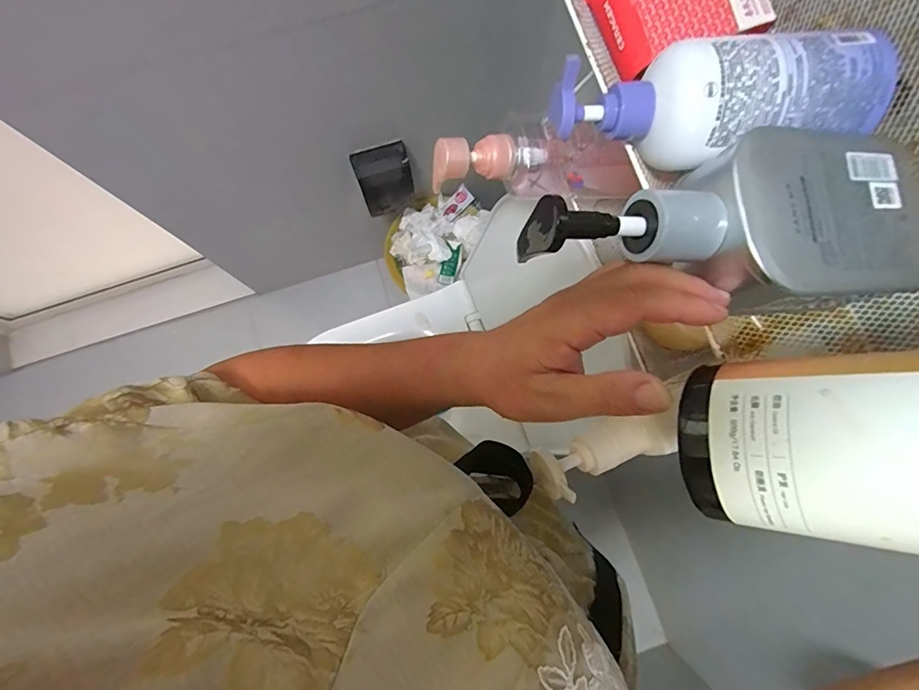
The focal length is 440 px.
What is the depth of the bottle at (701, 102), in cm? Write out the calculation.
Opposite edges: (549, 122), (898, 73)
True size ≈ 20.0 cm
Size in the image = √((898 − 549)² + (122 − 73)²) = 352 px
Distance from the camera = focal length × true size ÷ size in the image = 440 × 20.0 ÷ 352 = 25.0 cm
